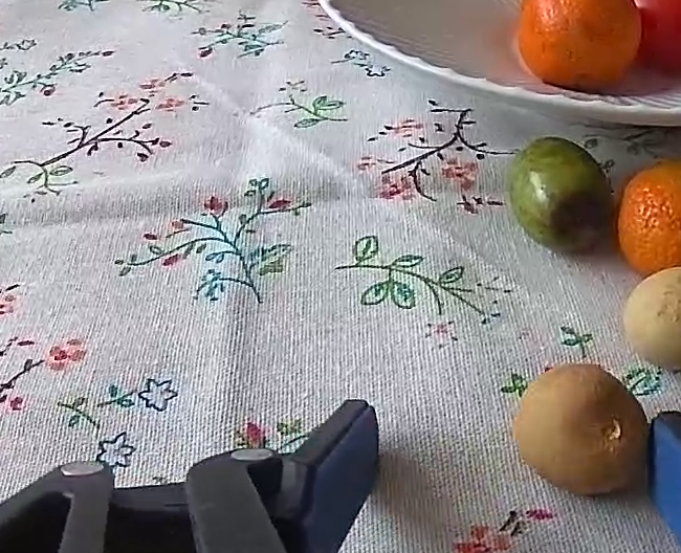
What's the range from the camera to the surface at [547, 197]? I need it in centimeters. 19.4 cm
Determine whether the surface at [504, 49] or the surface at [102, 308] is closer to the camera. the surface at [102, 308]
The surface at [635, 35] is how far from the camera? I need it in centimeters. 23.5 cm
